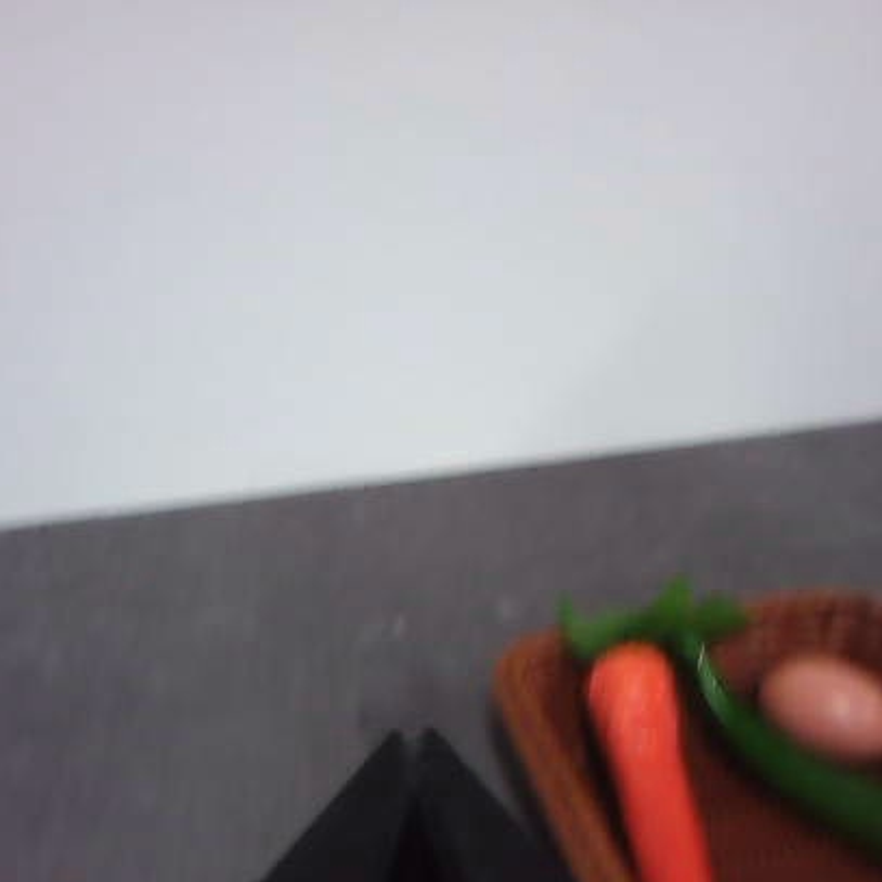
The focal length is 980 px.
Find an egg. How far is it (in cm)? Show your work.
Position in the image: (839, 709)
Edge pixels: (811, 748), (852, 664)
Size in the image = √((852 − 811)² + (748 − 664)²) = 93 px
Actual size ≈ 4.4 cm
Depth = focal length × actual size / size in the image = 980 × 4.4 / 93 = 46.4 cm
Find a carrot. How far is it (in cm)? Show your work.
Position in the image: (631, 703)
Edge pixels: (625, 826), (695, 812)
Size in the image = √((695 − 625)² + (826 − 812)²) = 71 px
Actual size ≈ 2.8 cm
Depth = focal length × actual size / size in the image = 980 × 2.8 / 71 = 38.6 cm
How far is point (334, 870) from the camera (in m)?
0.087
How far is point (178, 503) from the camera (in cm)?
76.8
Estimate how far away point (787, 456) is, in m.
0.767
